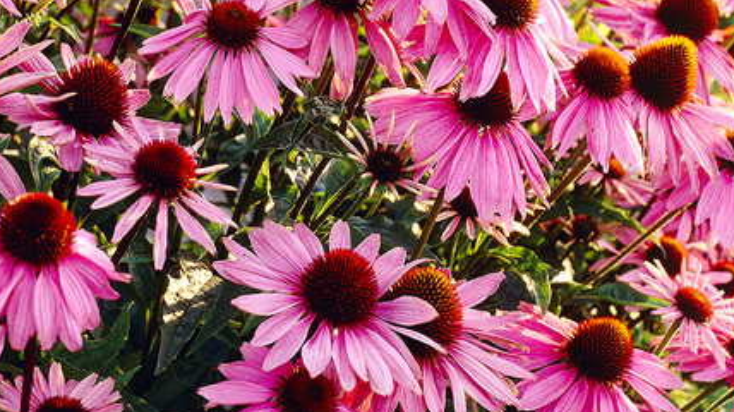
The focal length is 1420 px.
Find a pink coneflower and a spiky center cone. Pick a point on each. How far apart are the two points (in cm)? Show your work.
Pink coneflower: at (328, 304), depth: about 57.6 cm
Spiky center cone: at (434, 297), depth: about 61.1 cm
Gap in the image plane: about 4.5 cm
Depth gap = 61.1 - 57.6 = 3.5 cm
Straight-line distance = sqrt(gap in the image plane^2 + depth gap^2) = sqrt(4.5^2 + 3.5^2) = 5.7 cm
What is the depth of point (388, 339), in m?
0.571
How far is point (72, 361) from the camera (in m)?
0.652
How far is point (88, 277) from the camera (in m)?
0.541
